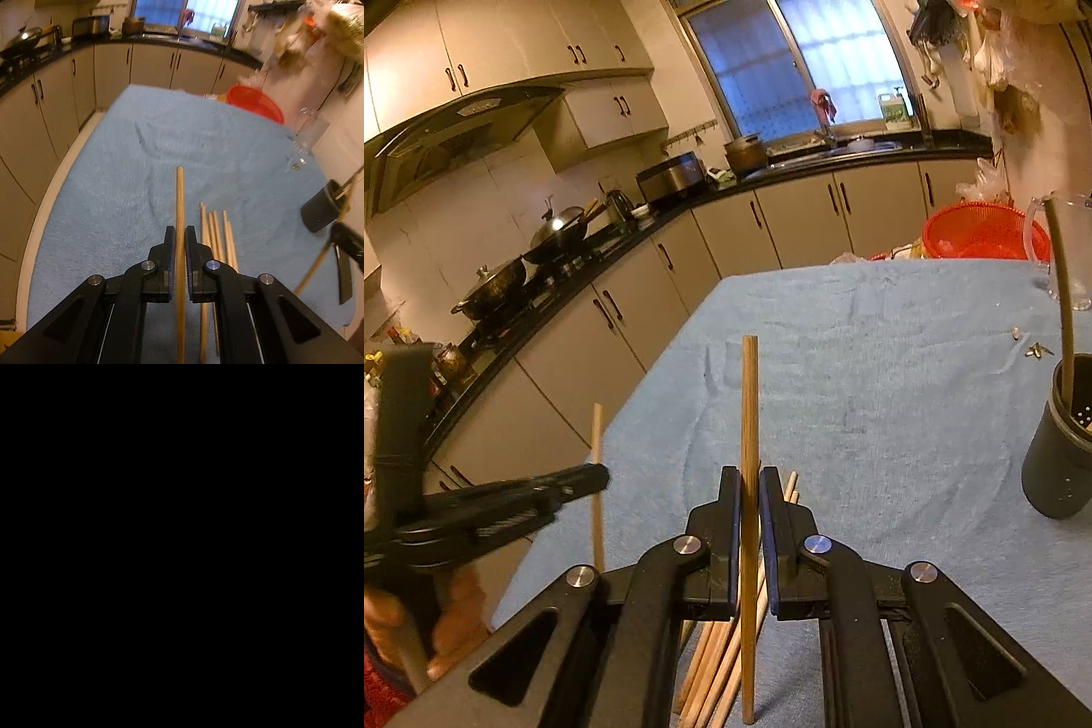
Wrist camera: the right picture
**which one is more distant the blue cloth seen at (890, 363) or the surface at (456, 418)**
surface at (456, 418)

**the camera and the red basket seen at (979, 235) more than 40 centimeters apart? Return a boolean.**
true

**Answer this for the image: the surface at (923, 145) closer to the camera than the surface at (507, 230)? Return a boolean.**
true

